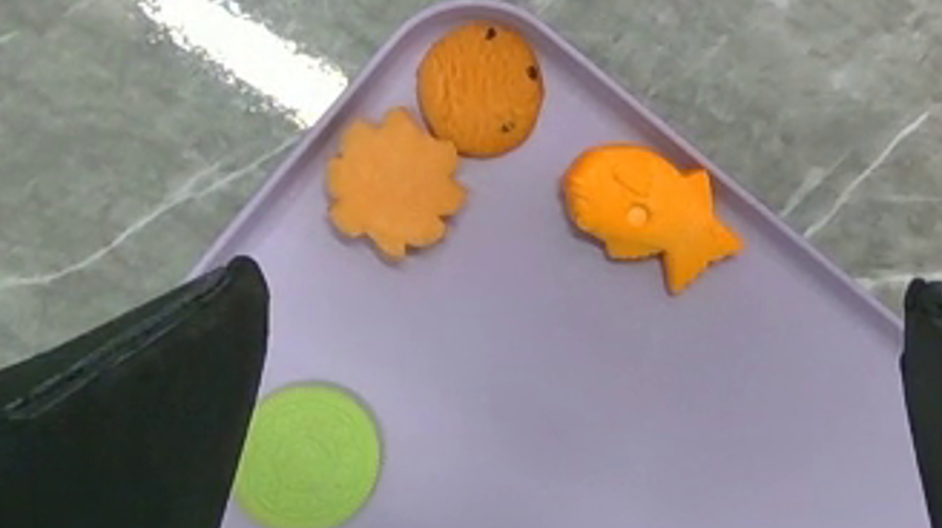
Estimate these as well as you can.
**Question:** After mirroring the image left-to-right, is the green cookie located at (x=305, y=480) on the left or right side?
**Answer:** Right

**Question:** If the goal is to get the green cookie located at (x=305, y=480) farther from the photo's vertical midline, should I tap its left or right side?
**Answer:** Right

